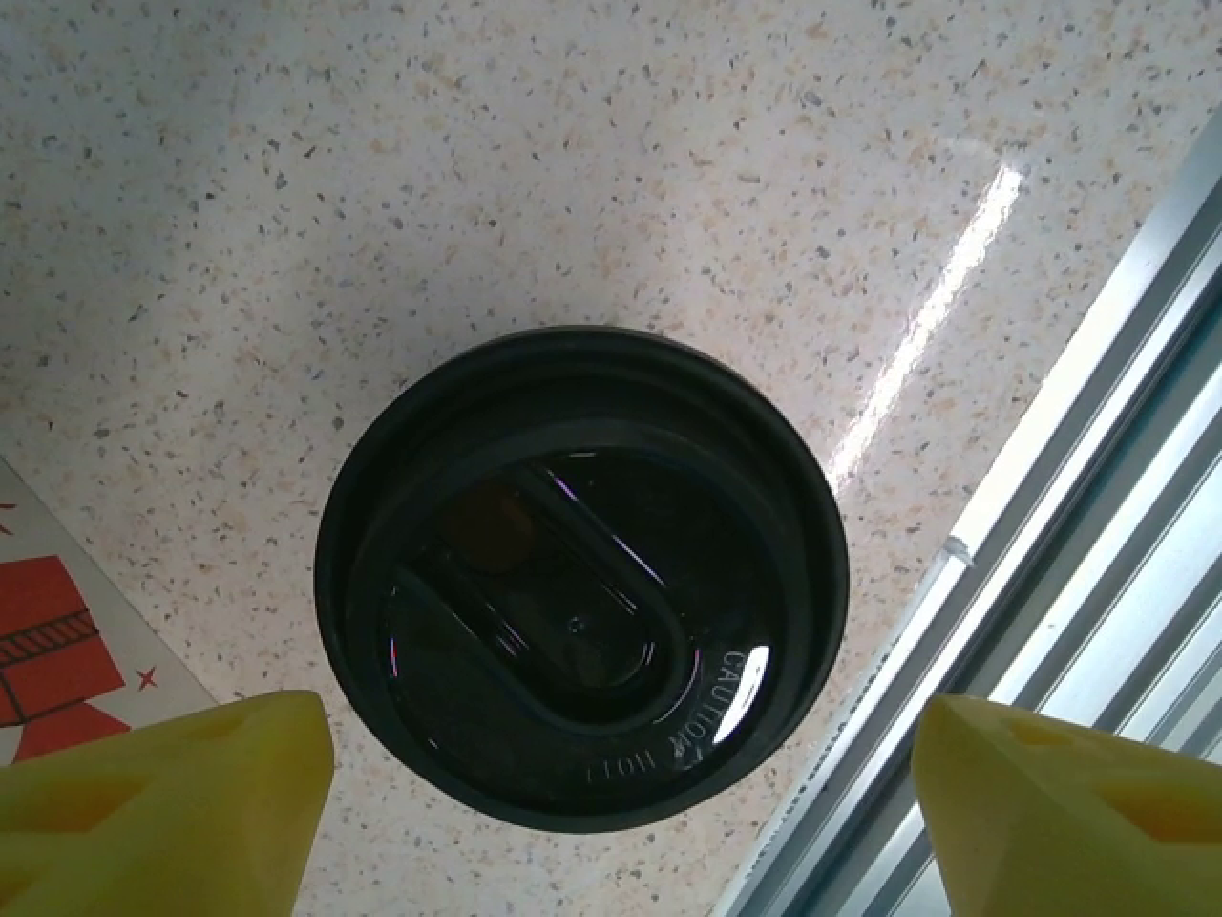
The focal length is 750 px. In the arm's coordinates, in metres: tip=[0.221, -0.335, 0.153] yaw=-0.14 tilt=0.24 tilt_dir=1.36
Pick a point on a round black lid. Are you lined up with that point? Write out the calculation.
Round black lid: pixel (583, 575)
Where the gripper would land: (619, 645)
Gap right in the picture: about -0.006 m
Gap up in the picture: about 0.012 m
Picture right, in the arm's axes = (cos(yaw), sin(yaw)) = (cos(-0.14), sin(-0.14)) = (0.990, -0.140)
Picture up, in the arm's axes = (-sin(yaw), cos(yaw)) = (0.140, 0.990)
Move = gap right * picture right + gap up * picture up = -0.006 * (0.990, -0.140) + 0.012 * (0.140, 0.990) = (-0.004, 0.013) m
Target = tip + move = (0.221, -0.335) + (-0.004, 0.013) = (0.217, -0.322) m
Distance to move = sqrt((-0.004)^2 + 0.013^2) = 0.014 m
Lined up (within 0.02 m)? 0.014 < 0.02, so yes
